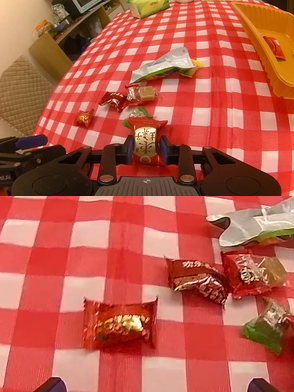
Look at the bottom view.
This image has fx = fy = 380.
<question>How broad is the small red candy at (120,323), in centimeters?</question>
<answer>I'd say 2.7 cm.</answer>
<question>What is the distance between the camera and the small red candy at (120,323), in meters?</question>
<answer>0.229 m, roughly.</answer>
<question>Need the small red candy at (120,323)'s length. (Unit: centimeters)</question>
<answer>Looks like 4.4 cm.</answer>
